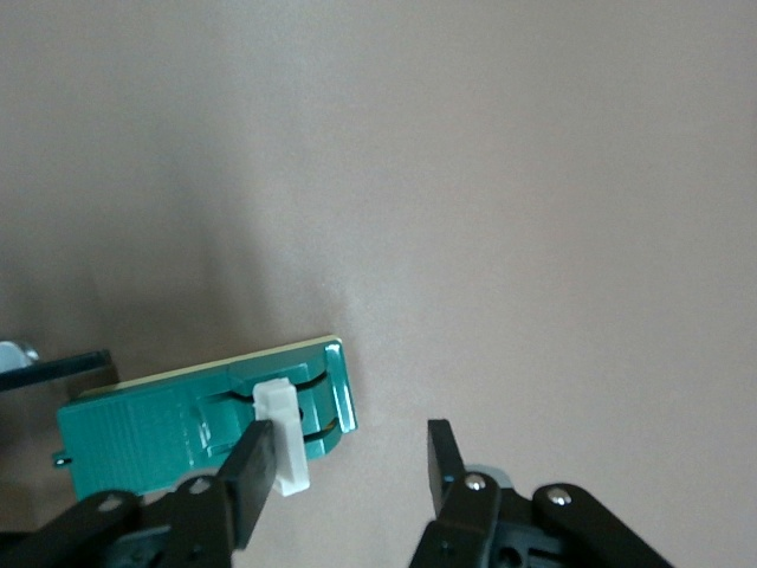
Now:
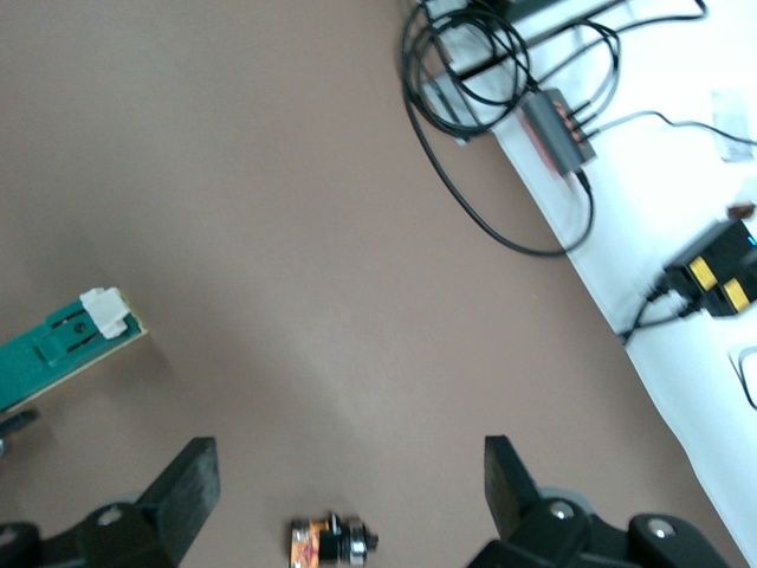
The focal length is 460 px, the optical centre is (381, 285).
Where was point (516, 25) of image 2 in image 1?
out of view
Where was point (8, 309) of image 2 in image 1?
[159, 309]
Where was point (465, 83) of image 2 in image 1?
out of view
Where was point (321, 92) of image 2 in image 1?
[694, 136]
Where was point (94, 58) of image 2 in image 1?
out of view
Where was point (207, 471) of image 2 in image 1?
on the gripper
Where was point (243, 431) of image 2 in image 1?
out of view
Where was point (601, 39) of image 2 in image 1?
out of view
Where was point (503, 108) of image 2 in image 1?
out of view
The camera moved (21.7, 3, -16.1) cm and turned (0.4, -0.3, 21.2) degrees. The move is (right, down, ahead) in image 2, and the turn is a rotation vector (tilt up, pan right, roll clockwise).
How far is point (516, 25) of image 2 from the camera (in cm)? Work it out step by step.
Match in image 1: out of view, so can't triangulate
Depth by eye ~ 51.5 cm
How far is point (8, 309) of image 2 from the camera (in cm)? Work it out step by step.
Match in image 1: (159, 309)
Lens distortion: small
Without the rotation = (159, 309) rotated by (-0.4, 0.3, -21.2) degrees = (186, 390)
Disparity in x = 186 - 8 = 178 px
Pixels from centre = 186 - 381 = -195 px
Depth = (focal length * move right - pixels from centre * move ahead) / disparity = (460 * 21.7 - (-195) * (-16.1)) / 178 = (9982 - 3139.5) / 178 = 6842.5 / 178 = 38.4 cm
